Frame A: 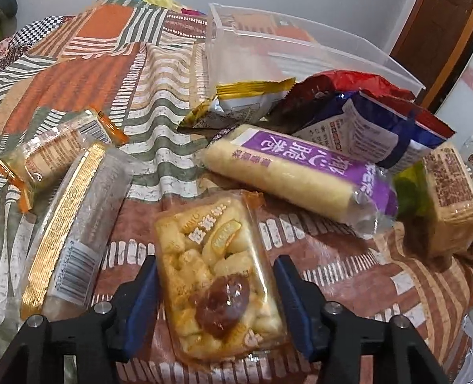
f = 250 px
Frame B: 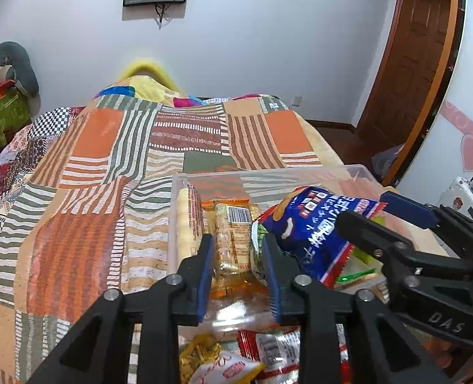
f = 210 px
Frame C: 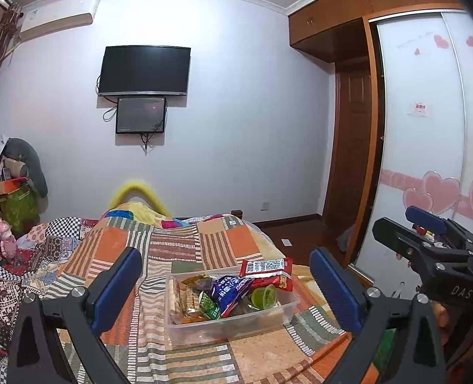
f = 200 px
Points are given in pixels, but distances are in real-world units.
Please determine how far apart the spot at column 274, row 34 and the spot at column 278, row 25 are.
approx. 17.3 cm
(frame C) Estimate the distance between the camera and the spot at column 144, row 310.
approx. 36.8 cm
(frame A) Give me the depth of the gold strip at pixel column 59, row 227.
approx. 10.1 cm
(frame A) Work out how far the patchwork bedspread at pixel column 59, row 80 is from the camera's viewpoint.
approx. 22.5 cm
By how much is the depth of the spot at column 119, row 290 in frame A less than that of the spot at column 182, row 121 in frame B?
43.2 cm
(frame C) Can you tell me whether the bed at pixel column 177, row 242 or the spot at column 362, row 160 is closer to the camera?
the bed at pixel column 177, row 242
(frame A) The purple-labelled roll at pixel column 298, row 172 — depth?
approx. 12.6 cm
